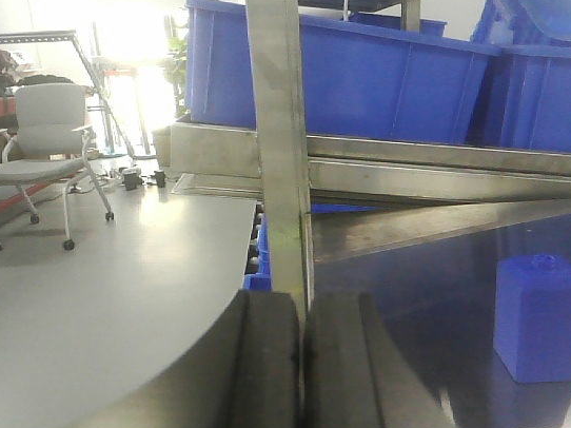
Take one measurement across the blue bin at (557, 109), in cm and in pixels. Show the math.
Real size ≈ 14.6 cm
Edge pixels: (554, 150), (562, 47)
Apparent size = √((562 - 554)² + (150 - 47)²) = 103 px
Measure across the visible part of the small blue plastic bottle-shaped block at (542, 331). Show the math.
Real size ≈ 8.0 cm
Edge pixels: (540, 382), (546, 255)
Apparent size = √((546 - 540)² + (382 - 255)²) = 127 px
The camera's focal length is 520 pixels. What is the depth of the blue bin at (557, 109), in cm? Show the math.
Depth = focal length · real size / apparent size = 520 · 14.6 / 103 = 73.7 cm
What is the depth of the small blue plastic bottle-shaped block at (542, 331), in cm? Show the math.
Depth = focal length · real size / apparent size = 520 · 8.0 / 127 = 32.8 cm
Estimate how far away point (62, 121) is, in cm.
299.3
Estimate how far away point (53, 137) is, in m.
2.98
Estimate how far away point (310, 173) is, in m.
0.69
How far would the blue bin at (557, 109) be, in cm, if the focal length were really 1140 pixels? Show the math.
Depth = focal length · real size / apparent size = 1140 · 14.6 / 103 = 161.6 cm
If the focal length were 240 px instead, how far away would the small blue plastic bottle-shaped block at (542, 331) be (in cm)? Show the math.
Depth = focal length · real size / apparent size = 240 · 8.0 / 127 = 15.1 cm
